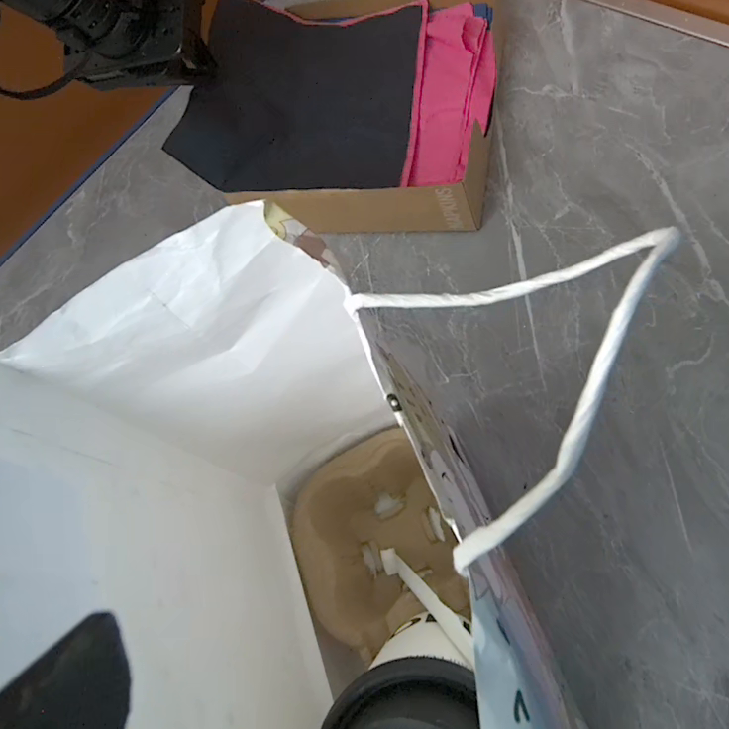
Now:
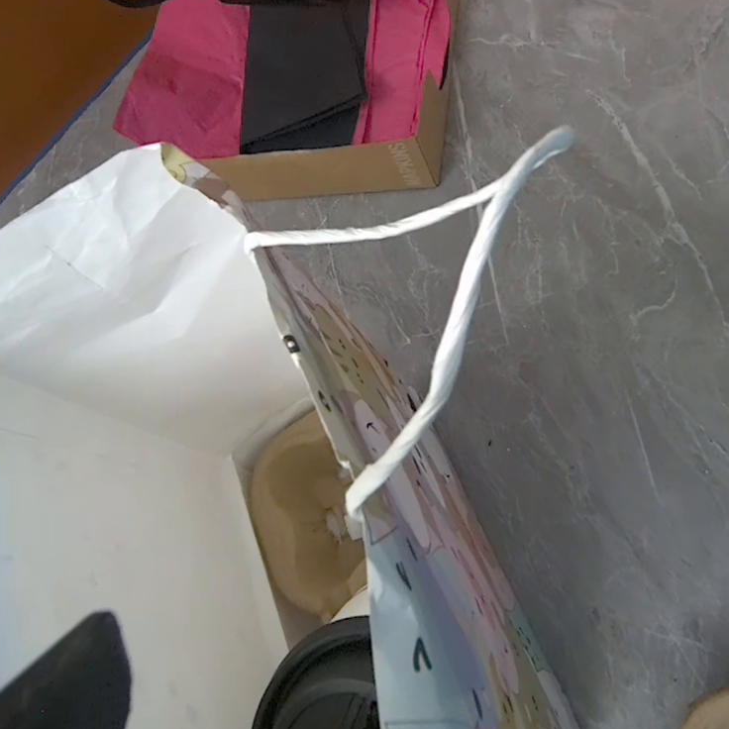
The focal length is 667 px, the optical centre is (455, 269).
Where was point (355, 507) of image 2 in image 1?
[463, 565]
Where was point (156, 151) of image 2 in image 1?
[259, 207]
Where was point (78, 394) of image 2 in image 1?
[150, 423]
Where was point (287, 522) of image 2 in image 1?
[328, 554]
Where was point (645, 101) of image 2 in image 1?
[684, 158]
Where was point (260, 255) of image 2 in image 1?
[362, 314]
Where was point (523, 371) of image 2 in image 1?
[559, 417]
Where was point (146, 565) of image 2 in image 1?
[205, 592]
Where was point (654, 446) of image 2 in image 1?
[688, 499]
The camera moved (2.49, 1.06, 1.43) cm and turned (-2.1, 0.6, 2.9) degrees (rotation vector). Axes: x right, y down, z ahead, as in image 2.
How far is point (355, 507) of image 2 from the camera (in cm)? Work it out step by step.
In image 1: (463, 565)
Lens distortion: small, but non-square pixels can throw off triangulation
Depth by eye ≈ 14.2 cm
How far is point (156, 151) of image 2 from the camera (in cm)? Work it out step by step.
In image 1: (259, 207)
Lens distortion: small, but non-square pixels can throw off triangulation
Depth by eye ≈ 21.5 cm
